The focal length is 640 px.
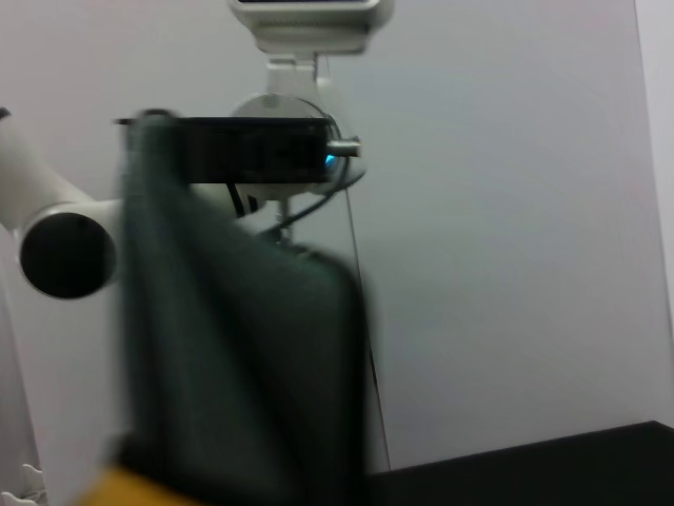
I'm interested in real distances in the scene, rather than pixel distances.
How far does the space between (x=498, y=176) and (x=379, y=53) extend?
0.213m

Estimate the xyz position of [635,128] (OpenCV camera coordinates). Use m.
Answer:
(0.374, -0.163, 0.826)

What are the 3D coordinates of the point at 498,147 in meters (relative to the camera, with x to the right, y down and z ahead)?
(0.194, -0.135, 0.804)

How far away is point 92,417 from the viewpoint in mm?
782

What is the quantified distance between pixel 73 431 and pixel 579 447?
0.634 metres

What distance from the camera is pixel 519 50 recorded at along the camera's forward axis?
0.794m

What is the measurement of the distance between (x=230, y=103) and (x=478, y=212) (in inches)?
13.15

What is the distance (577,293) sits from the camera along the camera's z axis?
33.04 inches

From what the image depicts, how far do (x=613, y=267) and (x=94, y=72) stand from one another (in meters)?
0.686

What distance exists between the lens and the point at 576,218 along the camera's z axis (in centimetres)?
82.9

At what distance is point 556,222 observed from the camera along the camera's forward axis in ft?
2.709

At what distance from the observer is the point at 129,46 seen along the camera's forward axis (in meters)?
0.739

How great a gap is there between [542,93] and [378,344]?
37.7 centimetres

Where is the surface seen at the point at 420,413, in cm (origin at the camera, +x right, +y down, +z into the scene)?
(9.9, 20.6, 82.8)

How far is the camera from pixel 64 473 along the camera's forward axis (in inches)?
30.84

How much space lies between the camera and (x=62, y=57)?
734 mm

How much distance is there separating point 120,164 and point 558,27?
0.558 m

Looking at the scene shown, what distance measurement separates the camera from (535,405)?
2.782 feet
